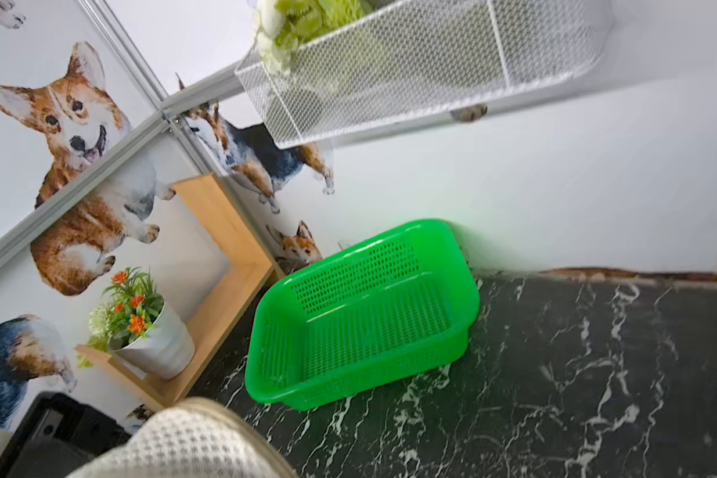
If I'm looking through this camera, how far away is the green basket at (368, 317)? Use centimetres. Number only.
73.2

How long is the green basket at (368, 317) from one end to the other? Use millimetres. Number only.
383

